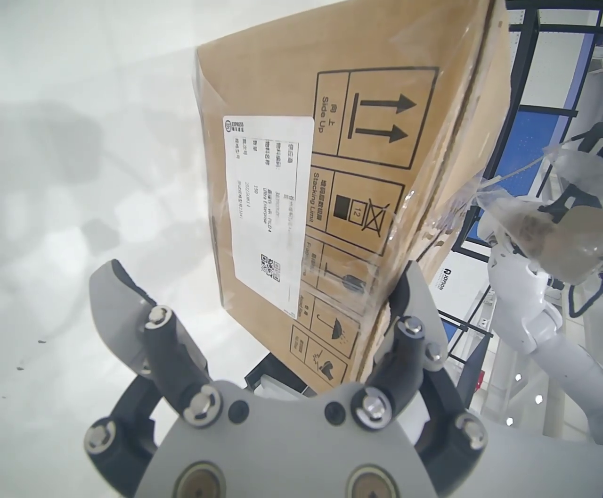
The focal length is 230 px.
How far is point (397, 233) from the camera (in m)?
0.09
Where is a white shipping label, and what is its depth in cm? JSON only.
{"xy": [268, 208], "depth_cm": 13.6}
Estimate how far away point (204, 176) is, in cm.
17.1
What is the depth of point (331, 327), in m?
0.14
